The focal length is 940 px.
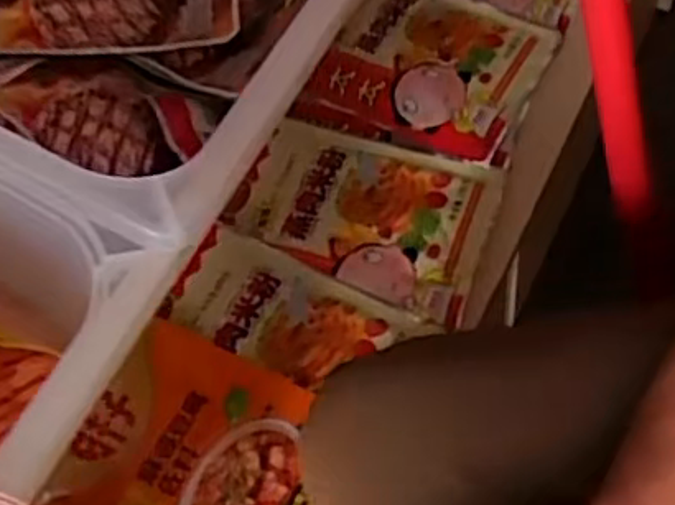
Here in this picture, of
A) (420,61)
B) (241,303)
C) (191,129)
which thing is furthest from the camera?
(420,61)

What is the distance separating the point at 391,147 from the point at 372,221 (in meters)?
0.07

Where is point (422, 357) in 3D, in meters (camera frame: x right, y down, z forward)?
(0.039, 0.047, 0.425)

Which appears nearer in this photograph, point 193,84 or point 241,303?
point 193,84

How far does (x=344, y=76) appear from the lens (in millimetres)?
696

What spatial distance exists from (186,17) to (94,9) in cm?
3.7

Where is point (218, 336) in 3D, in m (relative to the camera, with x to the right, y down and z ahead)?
(-0.073, 0.052, 0.607)

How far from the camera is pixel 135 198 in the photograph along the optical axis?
30.4 centimetres

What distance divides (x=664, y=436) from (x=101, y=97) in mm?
254

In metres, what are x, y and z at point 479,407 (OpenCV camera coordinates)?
(0.061, 0.065, 0.397)

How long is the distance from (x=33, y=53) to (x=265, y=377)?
0.27m

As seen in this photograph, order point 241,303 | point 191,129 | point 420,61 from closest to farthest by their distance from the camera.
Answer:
1. point 191,129
2. point 241,303
3. point 420,61

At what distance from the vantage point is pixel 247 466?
1.823ft

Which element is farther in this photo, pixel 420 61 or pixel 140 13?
pixel 420 61

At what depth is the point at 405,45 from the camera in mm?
699

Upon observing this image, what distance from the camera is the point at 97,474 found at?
1.874ft

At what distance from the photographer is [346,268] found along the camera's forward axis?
62.3 cm

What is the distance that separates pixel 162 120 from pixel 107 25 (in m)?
0.05

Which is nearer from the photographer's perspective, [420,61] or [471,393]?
[471,393]

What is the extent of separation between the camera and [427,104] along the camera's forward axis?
0.67 metres

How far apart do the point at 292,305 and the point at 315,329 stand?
0.96 inches

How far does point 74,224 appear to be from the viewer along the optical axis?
0.30 meters

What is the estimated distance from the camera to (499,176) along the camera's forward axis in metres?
0.65
